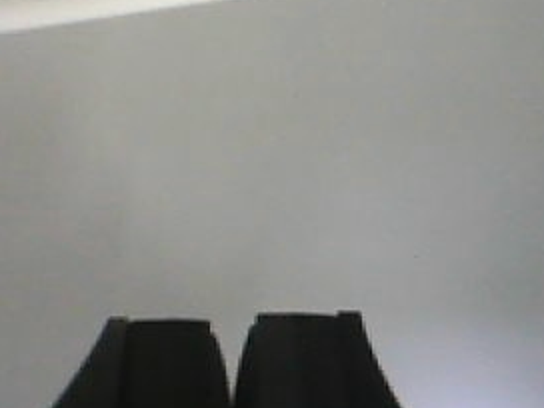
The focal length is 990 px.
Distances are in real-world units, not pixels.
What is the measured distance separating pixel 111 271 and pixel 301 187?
77 mm

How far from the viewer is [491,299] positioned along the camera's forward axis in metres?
0.41

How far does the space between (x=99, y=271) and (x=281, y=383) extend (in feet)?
0.91

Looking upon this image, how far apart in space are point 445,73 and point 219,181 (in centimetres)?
8.6

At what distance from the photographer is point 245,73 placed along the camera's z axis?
1.045ft

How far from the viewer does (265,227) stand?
36.6cm

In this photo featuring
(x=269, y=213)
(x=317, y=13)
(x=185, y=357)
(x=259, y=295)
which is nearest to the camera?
(x=185, y=357)

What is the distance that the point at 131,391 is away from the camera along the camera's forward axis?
0.312 feet

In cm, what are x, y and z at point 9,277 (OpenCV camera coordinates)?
(-9.6, 2.7, 36.0)

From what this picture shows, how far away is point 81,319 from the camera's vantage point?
1.246 feet

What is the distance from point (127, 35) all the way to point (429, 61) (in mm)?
101

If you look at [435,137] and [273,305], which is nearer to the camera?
[435,137]

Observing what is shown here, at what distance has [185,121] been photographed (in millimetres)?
327

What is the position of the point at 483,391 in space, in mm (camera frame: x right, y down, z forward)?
(94, 83, 454)

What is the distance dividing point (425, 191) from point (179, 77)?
10.8 cm

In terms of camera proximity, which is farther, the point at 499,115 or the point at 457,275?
the point at 457,275

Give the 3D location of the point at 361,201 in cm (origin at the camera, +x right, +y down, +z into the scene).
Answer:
(3.3, -0.1, 36.6)

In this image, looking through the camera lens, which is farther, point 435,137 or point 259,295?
point 259,295

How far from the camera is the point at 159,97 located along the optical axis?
0.32 meters

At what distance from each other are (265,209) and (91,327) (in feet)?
0.28

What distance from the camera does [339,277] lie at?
38.9cm

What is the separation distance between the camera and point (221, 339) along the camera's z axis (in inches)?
15.72

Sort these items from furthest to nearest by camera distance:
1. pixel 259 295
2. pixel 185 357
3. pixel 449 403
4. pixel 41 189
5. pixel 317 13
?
1. pixel 449 403
2. pixel 259 295
3. pixel 41 189
4. pixel 317 13
5. pixel 185 357
